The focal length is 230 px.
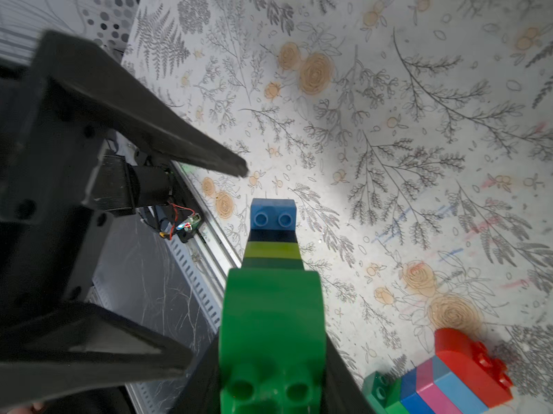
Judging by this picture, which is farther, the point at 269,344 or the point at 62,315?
the point at 62,315

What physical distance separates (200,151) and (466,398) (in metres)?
0.27

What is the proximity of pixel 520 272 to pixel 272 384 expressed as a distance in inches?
9.04

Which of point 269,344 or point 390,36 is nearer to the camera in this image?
point 269,344

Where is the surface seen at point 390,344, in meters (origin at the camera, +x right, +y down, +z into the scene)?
(0.120, 0.136, 0.249)

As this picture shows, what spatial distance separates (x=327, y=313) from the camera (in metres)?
0.28

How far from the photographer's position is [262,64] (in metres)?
0.29

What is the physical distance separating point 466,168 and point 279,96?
200mm

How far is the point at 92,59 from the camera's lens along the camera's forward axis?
3.43 inches

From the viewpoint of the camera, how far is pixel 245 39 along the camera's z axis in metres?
0.30

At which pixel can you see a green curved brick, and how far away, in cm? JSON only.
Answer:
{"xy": [272, 322], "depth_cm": 7.0}

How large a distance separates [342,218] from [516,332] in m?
0.16

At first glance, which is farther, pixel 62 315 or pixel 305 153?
pixel 305 153

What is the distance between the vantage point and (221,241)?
360 mm

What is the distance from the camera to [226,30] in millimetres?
309

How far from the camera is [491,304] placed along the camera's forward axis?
20.2cm

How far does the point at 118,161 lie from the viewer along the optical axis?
303 mm

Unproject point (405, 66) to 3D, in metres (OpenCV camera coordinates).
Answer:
(0.116, -0.119, 0.213)
